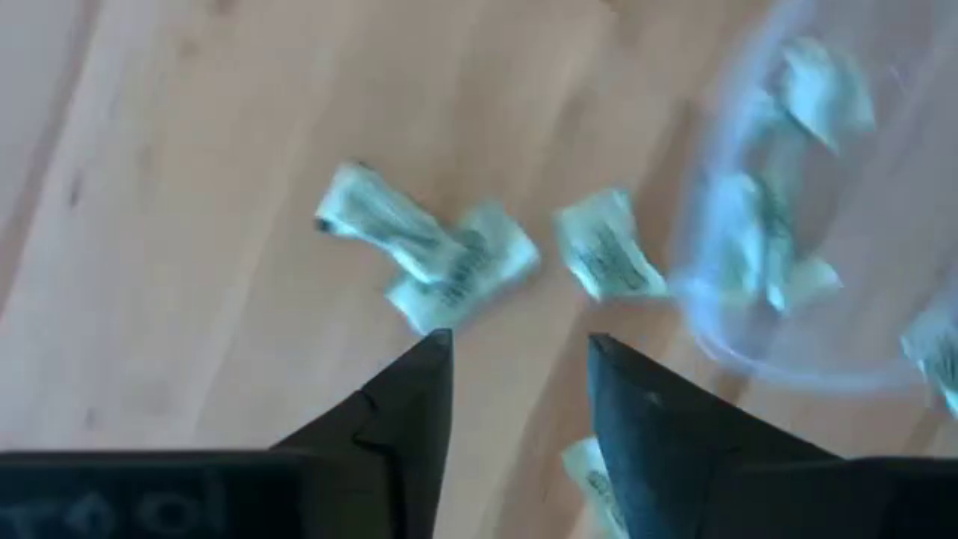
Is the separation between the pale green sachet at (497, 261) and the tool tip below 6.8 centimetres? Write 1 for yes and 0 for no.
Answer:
0
